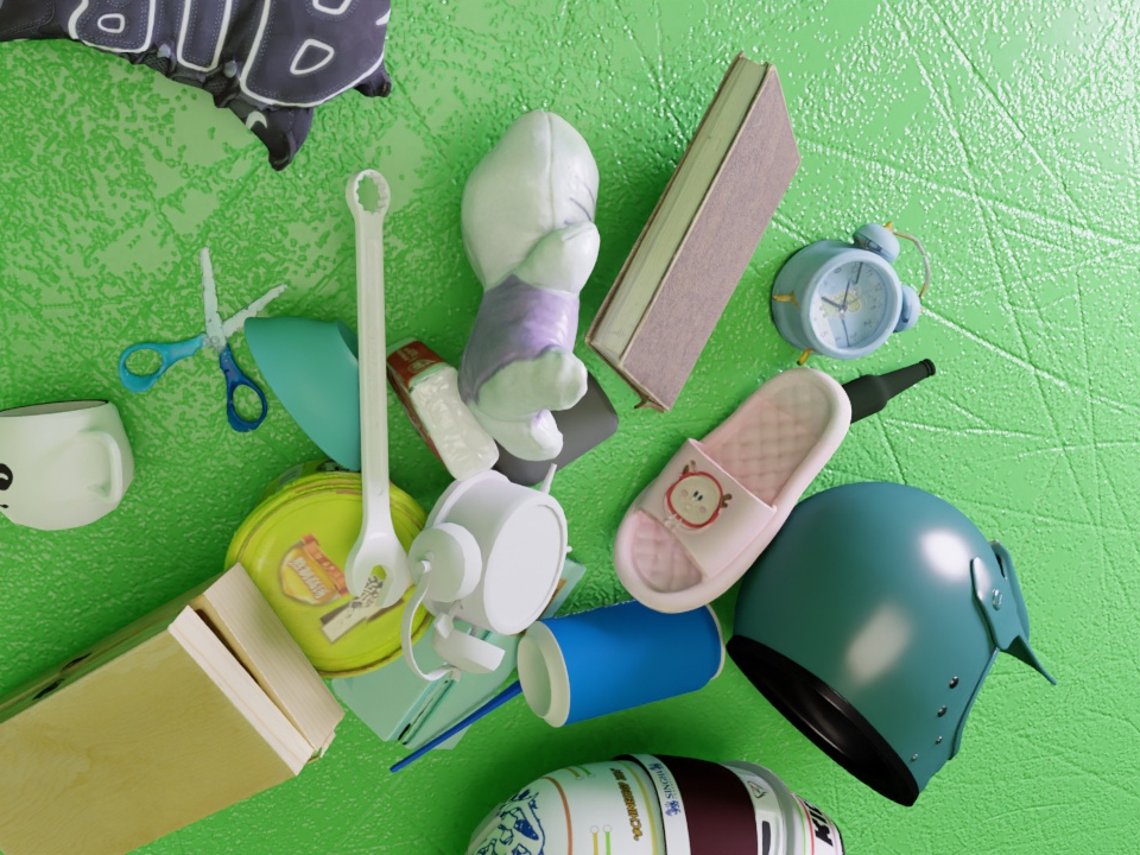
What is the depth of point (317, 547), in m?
0.71
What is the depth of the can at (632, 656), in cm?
83.3
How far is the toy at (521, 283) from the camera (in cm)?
68.4
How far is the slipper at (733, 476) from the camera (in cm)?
81.2
